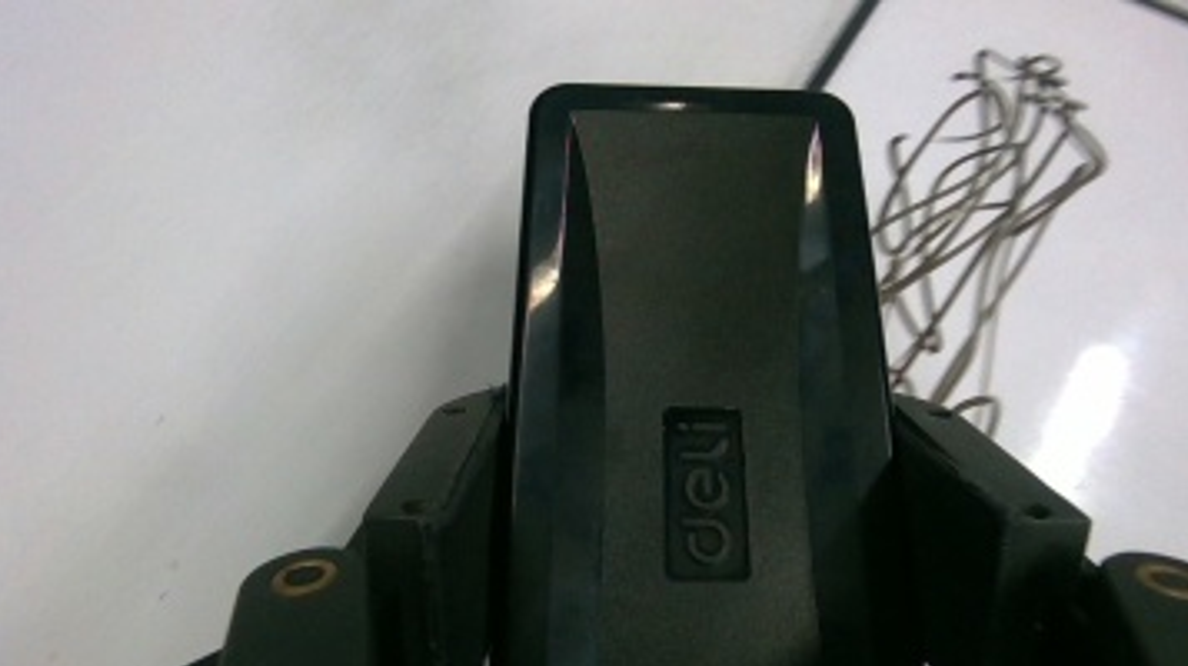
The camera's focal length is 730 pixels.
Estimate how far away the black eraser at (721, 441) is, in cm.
8.0
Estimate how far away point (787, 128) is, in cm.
9.3
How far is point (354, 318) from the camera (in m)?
0.145
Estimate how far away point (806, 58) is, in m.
0.169
